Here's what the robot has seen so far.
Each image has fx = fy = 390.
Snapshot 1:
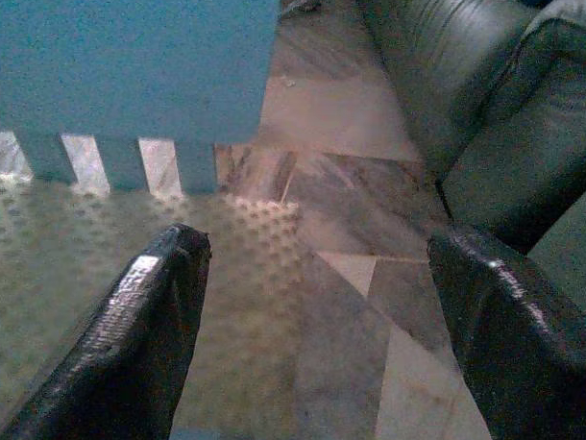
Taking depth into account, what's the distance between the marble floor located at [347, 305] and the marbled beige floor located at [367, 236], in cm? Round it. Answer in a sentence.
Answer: As the crow flies, the marble floor located at [347, 305] to the marbled beige floor located at [367, 236] is 18 centimeters.
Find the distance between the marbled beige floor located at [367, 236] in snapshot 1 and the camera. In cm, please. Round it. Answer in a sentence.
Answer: Seen from the camera, the marbled beige floor located at [367, 236] in snapshot 1 lies at a depth of 93 centimeters.
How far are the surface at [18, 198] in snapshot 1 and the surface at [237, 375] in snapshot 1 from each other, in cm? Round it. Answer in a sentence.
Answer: The distance of the surface at [18, 198] in snapshot 1 from the surface at [237, 375] in snapshot 1 is about 32 centimeters.
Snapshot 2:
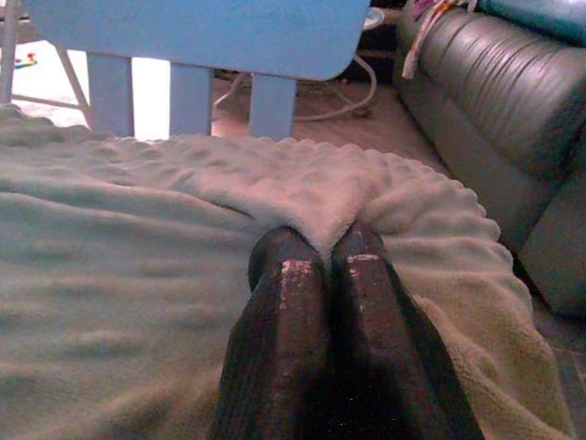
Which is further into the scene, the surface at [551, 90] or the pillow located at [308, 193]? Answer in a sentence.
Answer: Of the pair the surface at [551, 90] and the pillow located at [308, 193], the one farther out is the surface at [551, 90].
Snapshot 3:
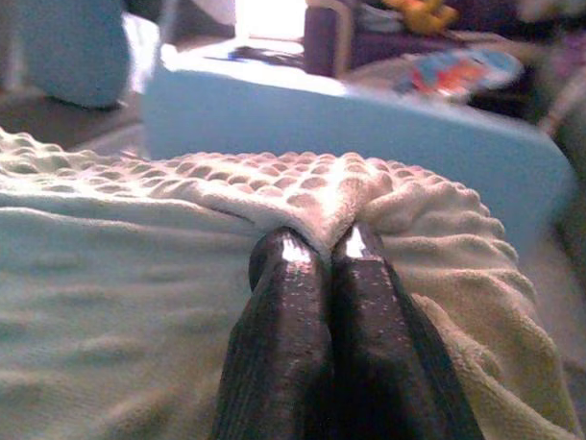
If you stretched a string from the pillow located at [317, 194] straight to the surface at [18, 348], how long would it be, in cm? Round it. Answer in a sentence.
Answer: Between the pillow located at [317, 194] and the surface at [18, 348], the distance is 8 centimeters.
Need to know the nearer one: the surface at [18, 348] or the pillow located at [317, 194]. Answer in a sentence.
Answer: In the comparison between the surface at [18, 348] and the pillow located at [317, 194], the closer to the camera is the surface at [18, 348].
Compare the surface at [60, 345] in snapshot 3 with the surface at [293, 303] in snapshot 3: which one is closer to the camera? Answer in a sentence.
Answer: Of the surface at [293, 303] in snapshot 3 and the surface at [60, 345] in snapshot 3, the one nearer the lens is the surface at [293, 303] in snapshot 3.
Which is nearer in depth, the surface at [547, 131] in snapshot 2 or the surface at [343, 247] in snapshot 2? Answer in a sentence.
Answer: Between the surface at [547, 131] in snapshot 2 and the surface at [343, 247] in snapshot 2, the one that comes first in depth is the surface at [343, 247] in snapshot 2.
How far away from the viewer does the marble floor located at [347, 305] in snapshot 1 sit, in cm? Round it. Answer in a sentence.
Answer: The marble floor located at [347, 305] in snapshot 1 has a depth from the camera of 83 centimeters.
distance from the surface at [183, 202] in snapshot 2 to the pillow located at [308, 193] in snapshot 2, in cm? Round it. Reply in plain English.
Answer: Straight-line distance, the surface at [183, 202] in snapshot 2 to the pillow located at [308, 193] in snapshot 2: 4 centimeters.
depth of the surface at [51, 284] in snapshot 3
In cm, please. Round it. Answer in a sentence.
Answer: Looking through the camera, the surface at [51, 284] in snapshot 3 is about 10 centimeters away.
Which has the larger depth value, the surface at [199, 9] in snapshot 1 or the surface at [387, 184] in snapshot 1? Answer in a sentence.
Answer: Seen from the camera, of the surface at [199, 9] in snapshot 1 and the surface at [387, 184] in snapshot 1 the further one is the surface at [387, 184] in snapshot 1.
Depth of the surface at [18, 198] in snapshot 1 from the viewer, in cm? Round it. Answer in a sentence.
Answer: The surface at [18, 198] in snapshot 1 lies at roughly 43 centimeters from the camera.
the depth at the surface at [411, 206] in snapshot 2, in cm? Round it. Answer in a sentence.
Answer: The camera sees the surface at [411, 206] in snapshot 2 at a depth of 14 centimeters.
